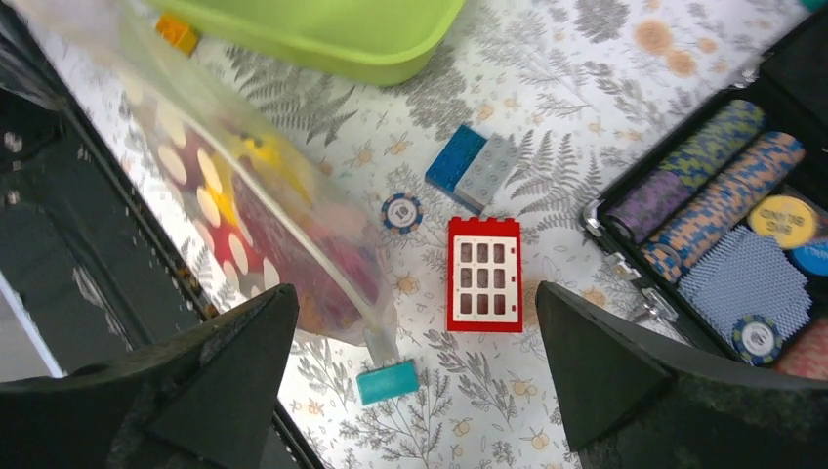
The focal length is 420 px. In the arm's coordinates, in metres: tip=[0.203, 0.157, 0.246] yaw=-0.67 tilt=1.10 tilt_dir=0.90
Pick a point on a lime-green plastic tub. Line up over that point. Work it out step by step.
Lime-green plastic tub: pixel (363, 39)
Going straight down, the gripper lands at: (418, 317)
Error right in the image ≈ -0.057 m
Error up in the image ≈ 0.286 m
Image right, in the arm's axes = (cos(yaw), sin(yaw)) = (cos(-0.67), sin(-0.67)) = (0.784, -0.621)
Image up, in the arm's axes = (-sin(yaw), cos(yaw)) = (0.621, 0.784)
Move = error right · image right + error up · image up = -0.057 · (0.784, -0.621) + 0.286 · (0.621, 0.784) = (0.133, 0.260) m
New position = tip + move = (0.203, 0.157) + (0.133, 0.260) = (0.336, 0.417) m
Length of the move = √(0.133² + 0.260²) = 0.292 m
Lined up before moving (within 0.02 m)? 0.292 ≥ 0.02, so no
